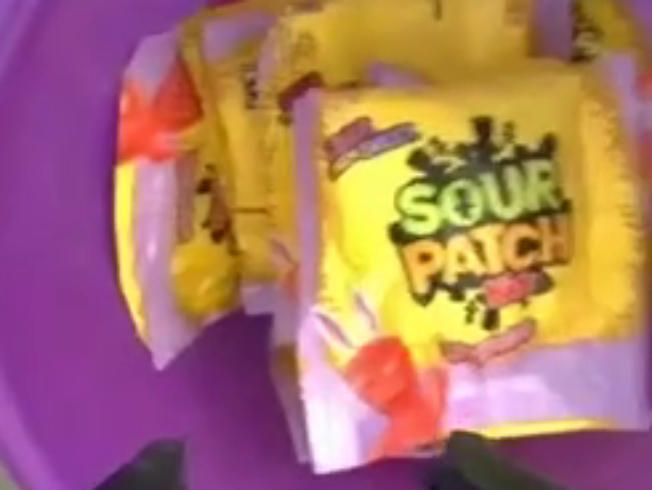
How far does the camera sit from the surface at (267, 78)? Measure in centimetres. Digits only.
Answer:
19.6
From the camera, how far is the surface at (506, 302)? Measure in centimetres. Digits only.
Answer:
18.1
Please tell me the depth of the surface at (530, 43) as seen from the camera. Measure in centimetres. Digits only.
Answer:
20.0
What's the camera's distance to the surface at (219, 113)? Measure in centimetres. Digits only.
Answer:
20.3
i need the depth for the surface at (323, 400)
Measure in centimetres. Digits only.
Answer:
18.2
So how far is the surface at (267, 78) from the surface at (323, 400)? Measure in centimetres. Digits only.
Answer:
7.2
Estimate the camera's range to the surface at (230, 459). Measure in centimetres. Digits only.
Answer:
20.1
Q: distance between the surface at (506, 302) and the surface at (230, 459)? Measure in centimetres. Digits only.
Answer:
7.4
